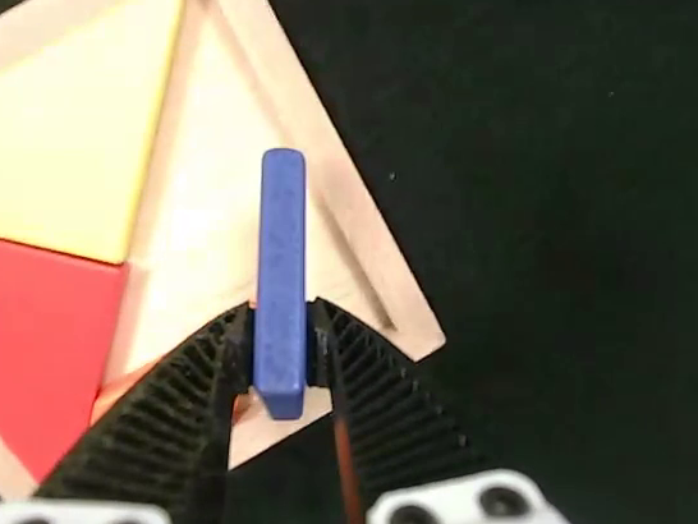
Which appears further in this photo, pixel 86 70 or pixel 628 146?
pixel 628 146

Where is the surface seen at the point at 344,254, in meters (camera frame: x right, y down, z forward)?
(-0.001, -0.002, 0.160)

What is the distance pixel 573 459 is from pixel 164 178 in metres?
0.155

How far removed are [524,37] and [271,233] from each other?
3.48 inches

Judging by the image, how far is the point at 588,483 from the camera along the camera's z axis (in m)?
0.199

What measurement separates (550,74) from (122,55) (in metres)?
0.111

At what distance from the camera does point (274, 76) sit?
14.4cm

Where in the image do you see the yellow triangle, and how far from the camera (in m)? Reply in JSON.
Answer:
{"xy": [62, 136], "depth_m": 0.137}

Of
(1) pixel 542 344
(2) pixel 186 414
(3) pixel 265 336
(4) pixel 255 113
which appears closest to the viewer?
(2) pixel 186 414

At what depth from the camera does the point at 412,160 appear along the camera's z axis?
0.157 metres

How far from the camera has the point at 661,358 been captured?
192 millimetres

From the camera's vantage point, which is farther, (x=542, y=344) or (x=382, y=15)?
(x=542, y=344)

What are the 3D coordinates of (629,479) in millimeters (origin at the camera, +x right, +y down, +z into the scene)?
(94, 73, 203)

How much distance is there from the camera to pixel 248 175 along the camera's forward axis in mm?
150

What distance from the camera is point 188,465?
8.5 cm

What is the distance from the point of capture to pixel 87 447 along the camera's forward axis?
88mm

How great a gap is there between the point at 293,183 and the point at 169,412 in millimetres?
54

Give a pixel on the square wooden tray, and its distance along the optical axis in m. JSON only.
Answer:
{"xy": [347, 201], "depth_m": 0.156}

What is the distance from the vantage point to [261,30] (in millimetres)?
140
